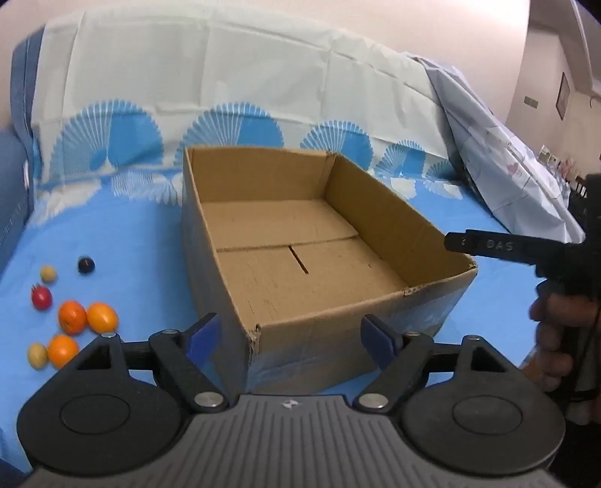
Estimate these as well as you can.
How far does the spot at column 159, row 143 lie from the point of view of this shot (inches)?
~20.6in

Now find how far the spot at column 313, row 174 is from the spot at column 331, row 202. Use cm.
~6.9cm

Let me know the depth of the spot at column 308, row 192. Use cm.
~53.1cm

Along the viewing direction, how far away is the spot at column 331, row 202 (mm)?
~539mm

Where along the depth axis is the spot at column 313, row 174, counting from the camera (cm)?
~50.7cm

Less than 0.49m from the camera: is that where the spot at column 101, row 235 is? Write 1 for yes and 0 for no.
1

